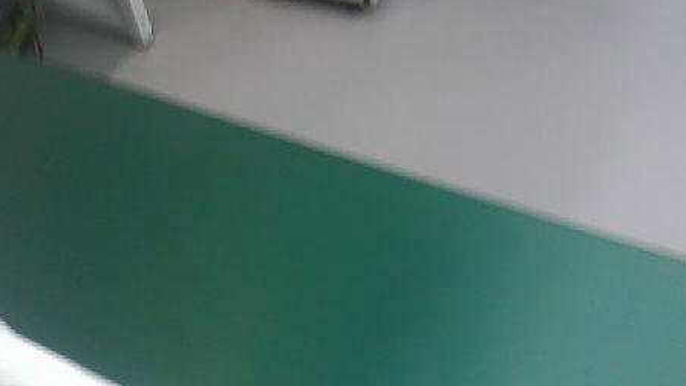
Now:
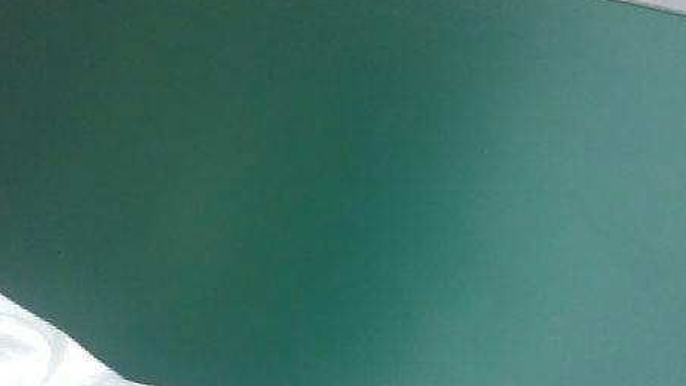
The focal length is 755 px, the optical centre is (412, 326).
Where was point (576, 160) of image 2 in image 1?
[546, 338]
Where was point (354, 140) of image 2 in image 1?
[405, 317]
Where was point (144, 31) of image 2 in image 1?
[271, 243]
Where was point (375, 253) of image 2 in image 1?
out of view
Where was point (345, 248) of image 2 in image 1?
[397, 382]
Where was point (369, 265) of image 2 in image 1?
out of view
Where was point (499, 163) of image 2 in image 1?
[498, 337]
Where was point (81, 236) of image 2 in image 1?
[227, 365]
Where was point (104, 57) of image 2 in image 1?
[245, 257]
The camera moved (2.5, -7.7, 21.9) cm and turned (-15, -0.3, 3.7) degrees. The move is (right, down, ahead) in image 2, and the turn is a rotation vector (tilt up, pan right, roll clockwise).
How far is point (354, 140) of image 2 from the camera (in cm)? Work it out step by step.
Match in image 1: (405, 317)
Lens distortion: small
Corrected for the turn = (405, 317) rotated by (15, 0.3, -3.7) degrees = (402, 115)
Shift in x = 402 − 354 = 48 px
Pixels from centre = 402 − 412 = -10 px
Depth = (focal length × move right − pixels from centre × move ahead) / shift = (755 × 2.5 − (-10) × 21.9) / 48 = (1887.5 − (-219)) / 48 = 2106.5 / 48 = 43.9 cm
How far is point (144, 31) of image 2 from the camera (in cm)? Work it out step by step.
Match in image 1: (271, 243)
Lens distortion: small
Corrected for the turn = (271, 243) rotated by (15, 0.3, -3.7) degrees = (254, 43)
Shift in x = 254 − 144 = 110 px
Pixels from centre = 254 − 412 = -158 px
Depth = (focal length × move right − pixels from centre × move ahead) / shift = (755 × 2.5 − (-158) × 21.9) / 110 = (1887.5 − (-3460.2)) / 110 = 5347.7 / 110 = 48.6 cm
